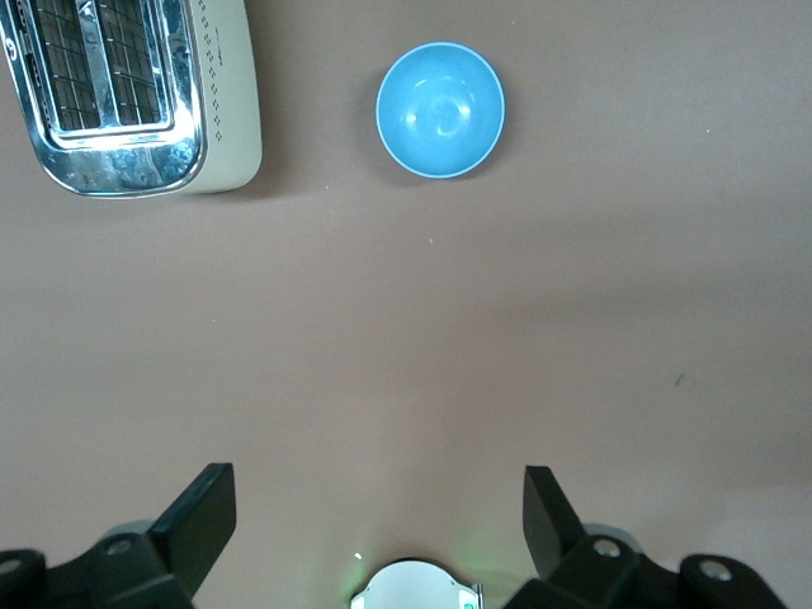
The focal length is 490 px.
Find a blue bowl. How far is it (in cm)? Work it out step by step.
Pixel: (440, 98)
Edge pixels: (440, 42), (440, 178)
Size in the image = 178 - 42 = 136 px
Physical size ≈ 14.1 cm
Depth = focal length * physical size / size in the image = 490 * 14.1 / 136 = 50.8 cm
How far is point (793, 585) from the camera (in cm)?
70.9
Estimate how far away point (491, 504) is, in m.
0.69
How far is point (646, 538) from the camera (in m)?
0.70
